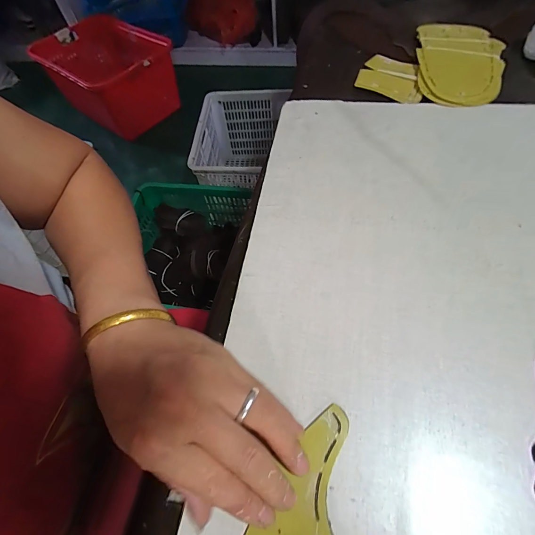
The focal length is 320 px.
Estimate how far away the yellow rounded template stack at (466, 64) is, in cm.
39.9
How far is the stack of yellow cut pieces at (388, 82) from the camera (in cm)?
39.8
